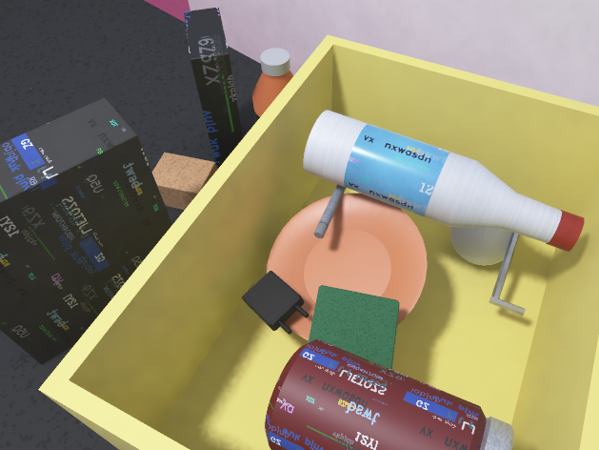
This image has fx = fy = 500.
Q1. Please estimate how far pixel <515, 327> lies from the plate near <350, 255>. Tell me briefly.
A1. Straight-line distance, pixel <515, 327> to the plate near <350, 255>: 7 inches.

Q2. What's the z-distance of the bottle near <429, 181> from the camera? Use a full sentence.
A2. The camera is separated from the bottle near <429, 181> by 16 inches.

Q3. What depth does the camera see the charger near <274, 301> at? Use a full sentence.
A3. The charger near <274, 301> is at a depth of 17 inches.

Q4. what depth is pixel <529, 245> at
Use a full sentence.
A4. In this image, the depth of pixel <529, 245> is roughly 21 inches.

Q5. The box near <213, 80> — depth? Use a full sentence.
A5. From the lens, the box near <213, 80> is about 20 inches away.

